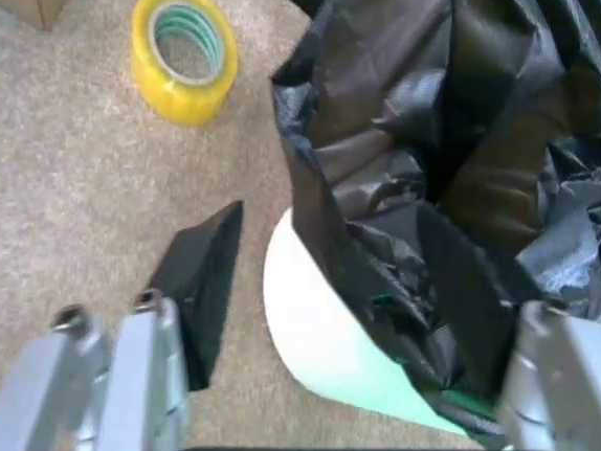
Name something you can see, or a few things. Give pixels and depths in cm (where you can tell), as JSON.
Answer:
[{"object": "yellow tape roll", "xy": [183, 50], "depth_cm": 44.2}, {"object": "bin wall", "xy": [314, 327]}, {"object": "bag", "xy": [461, 149]}]

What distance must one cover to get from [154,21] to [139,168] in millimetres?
128

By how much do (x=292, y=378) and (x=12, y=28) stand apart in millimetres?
423

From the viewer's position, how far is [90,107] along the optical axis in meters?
0.376

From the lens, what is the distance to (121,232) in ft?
1.202

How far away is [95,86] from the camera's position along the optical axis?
0.382 m

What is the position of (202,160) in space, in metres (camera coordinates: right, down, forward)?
(-0.122, -0.061, 0.428)

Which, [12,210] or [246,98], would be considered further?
[246,98]

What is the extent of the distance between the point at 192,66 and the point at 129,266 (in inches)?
8.28

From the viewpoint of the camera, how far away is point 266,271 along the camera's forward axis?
0.427 metres

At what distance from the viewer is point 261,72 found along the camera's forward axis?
50.0cm

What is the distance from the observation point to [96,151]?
370 millimetres

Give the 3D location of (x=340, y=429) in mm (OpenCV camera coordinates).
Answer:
(54, 202, 448)

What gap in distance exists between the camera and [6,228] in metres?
0.319

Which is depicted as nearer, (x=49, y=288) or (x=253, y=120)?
(x=49, y=288)

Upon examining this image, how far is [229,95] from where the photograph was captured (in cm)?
46.6

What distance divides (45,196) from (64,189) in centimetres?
1.7

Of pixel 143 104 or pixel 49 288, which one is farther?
pixel 143 104
